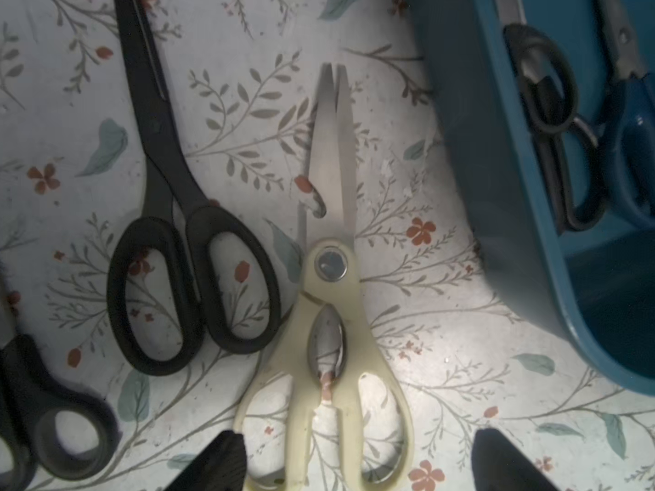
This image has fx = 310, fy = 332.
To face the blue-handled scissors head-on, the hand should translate 0.149 metres to the right and 0.064 metres up.
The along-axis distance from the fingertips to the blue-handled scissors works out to 0.097 metres.
